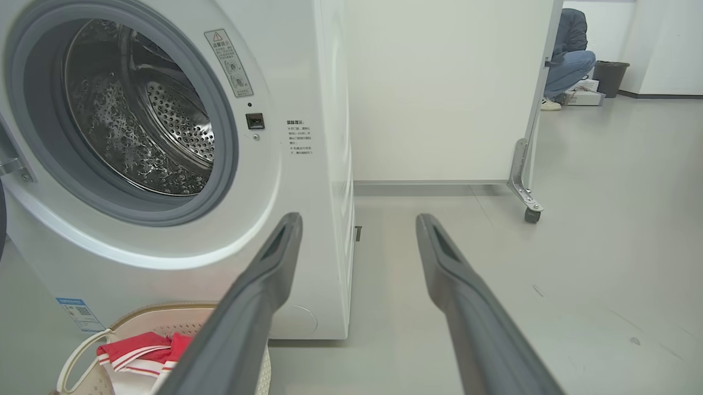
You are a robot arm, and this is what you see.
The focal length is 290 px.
Q: What's the distance to the surface at (190, 172) from the camera position in cm?
A: About 59.6 cm
Q: Straight-line distance, the surface at (576, 19) to the surface at (146, 269) in cm?
A: About 257.1 cm
Q: Point to the white partition, then give the depth in cm.
A: (442, 81), 79.8 cm
Q: Estimate depth: the person. Answer in cm.
A: About 183.4 cm
